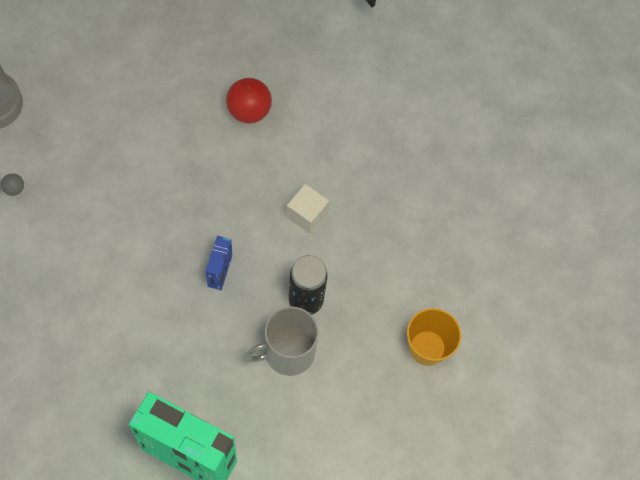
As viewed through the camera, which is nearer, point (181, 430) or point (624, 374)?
point (181, 430)

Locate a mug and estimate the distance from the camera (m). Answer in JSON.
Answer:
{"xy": [288, 340], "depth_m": 1.856}

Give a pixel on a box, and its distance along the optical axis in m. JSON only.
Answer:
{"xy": [183, 440], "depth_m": 1.590}

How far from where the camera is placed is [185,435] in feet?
5.225

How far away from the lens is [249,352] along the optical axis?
1.761 meters

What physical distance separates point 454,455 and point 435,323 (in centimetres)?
22.1

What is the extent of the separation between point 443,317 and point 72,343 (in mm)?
627

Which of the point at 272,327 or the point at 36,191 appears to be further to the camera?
the point at 36,191

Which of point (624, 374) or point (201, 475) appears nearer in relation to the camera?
point (201, 475)

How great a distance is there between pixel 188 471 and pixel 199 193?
507 millimetres

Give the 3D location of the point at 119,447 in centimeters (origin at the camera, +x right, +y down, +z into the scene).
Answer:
(-32.8, 33.9, 177.9)

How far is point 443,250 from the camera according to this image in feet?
6.351

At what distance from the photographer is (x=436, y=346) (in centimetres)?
186.5

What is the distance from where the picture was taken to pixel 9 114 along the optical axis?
1960 mm

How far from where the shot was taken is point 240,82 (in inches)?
77.27

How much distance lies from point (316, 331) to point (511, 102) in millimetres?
625

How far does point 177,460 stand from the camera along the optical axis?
5.485ft

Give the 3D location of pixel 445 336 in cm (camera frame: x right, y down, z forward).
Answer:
(21.4, 16.4, 185.3)

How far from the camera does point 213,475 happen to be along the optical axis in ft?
5.313
